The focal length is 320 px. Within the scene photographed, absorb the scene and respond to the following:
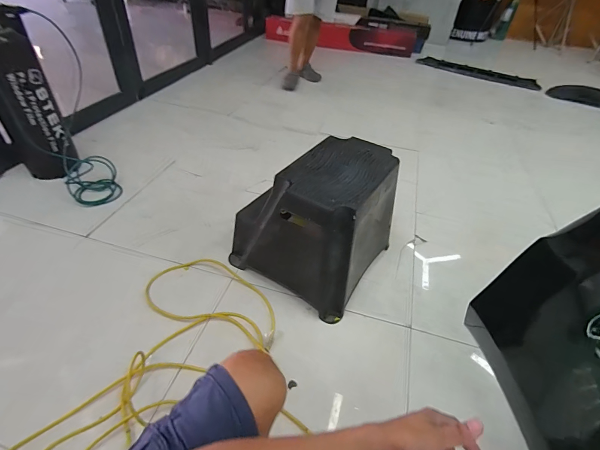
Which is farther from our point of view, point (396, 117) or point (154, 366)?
point (396, 117)

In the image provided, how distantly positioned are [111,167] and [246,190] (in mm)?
601

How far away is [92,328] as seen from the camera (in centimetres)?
91.9

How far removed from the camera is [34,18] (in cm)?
120.2

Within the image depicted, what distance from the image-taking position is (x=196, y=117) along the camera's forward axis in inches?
76.83

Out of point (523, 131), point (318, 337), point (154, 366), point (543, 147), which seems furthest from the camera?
point (523, 131)

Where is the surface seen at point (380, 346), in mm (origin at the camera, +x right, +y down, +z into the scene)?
(241, 361, 964)

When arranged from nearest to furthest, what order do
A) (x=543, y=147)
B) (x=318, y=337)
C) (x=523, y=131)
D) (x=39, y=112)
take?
(x=318, y=337) → (x=39, y=112) → (x=543, y=147) → (x=523, y=131)

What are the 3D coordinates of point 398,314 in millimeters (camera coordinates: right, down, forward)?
(315, 285, 1038)

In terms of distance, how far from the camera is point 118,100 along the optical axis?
194.5 centimetres

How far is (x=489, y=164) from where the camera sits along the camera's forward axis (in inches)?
71.62

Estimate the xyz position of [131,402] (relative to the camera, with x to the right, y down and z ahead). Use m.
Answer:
(-0.418, 0.440, 0.805)

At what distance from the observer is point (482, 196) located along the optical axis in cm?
163.7

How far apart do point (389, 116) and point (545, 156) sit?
0.976m

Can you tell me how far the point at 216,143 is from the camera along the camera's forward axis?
176.7cm

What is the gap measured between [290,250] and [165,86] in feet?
6.144

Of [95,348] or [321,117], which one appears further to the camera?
[321,117]

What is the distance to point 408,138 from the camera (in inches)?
80.57

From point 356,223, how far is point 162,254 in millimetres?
744

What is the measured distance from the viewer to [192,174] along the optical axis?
155.6cm

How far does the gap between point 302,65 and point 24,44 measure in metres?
1.903

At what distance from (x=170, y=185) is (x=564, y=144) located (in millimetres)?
2273

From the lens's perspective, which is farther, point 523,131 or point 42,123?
point 523,131
